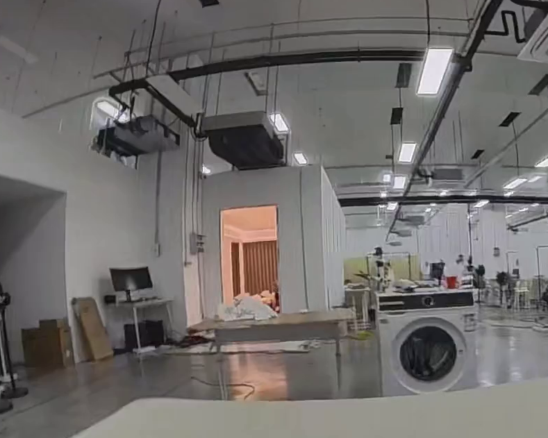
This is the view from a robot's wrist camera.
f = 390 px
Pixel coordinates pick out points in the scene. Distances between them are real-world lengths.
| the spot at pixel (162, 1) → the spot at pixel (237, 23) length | 55 inches. |
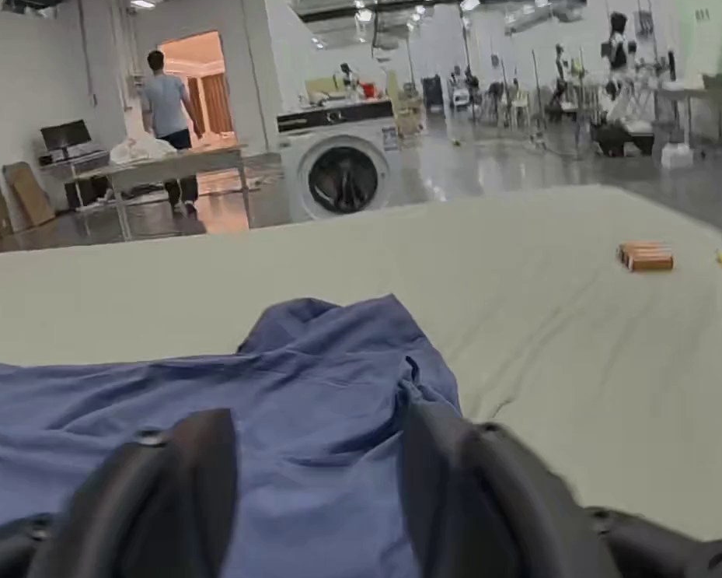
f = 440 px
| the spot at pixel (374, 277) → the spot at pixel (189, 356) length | 13 inches. |
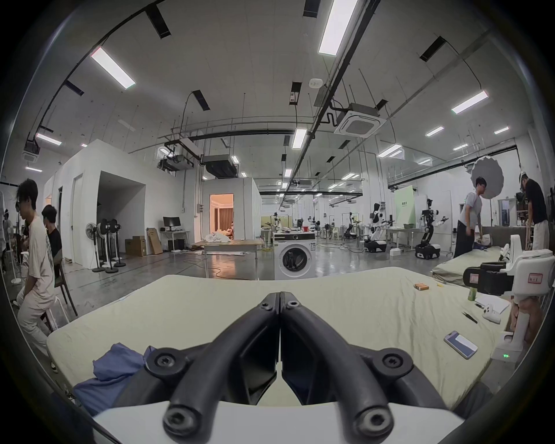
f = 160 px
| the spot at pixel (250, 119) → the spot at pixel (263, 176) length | 145 inches. |
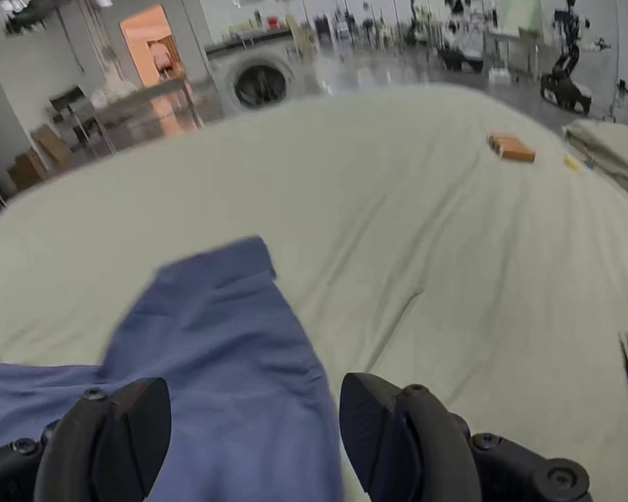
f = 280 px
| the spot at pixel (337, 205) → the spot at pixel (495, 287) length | 9 inches. |
